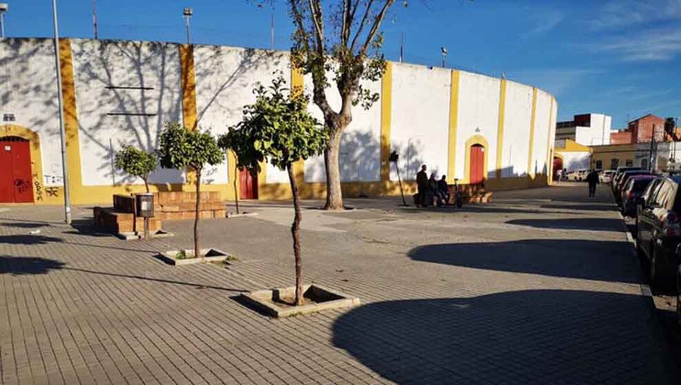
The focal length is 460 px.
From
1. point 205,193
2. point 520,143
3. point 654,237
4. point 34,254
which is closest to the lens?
point 654,237

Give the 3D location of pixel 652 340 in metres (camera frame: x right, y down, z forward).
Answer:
(3.33, 1.58, 4.88)

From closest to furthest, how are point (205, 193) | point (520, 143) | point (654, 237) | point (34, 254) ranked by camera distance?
point (654, 237) → point (34, 254) → point (205, 193) → point (520, 143)

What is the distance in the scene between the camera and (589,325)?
17.4 ft

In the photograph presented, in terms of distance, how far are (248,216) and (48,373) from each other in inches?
486

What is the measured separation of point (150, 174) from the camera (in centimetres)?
2091

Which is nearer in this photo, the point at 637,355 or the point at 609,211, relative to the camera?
the point at 637,355

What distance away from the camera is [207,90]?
71.5 feet

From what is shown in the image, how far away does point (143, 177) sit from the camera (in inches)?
616

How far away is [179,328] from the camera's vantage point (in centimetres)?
519

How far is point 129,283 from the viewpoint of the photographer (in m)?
7.12

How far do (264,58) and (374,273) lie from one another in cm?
1774

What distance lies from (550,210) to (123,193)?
60.7 feet

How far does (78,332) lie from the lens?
5035 millimetres

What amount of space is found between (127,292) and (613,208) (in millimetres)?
20355

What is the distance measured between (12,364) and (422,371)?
378 centimetres

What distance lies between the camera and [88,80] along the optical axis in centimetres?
1989

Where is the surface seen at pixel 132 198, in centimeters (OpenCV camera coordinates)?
(-557, 16, 1230)

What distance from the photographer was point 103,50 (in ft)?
66.1

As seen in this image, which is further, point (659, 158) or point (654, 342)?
point (659, 158)

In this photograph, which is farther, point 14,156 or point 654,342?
point 14,156

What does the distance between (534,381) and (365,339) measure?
167cm

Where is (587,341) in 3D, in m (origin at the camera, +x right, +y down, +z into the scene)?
(2.60, 1.57, 4.82)
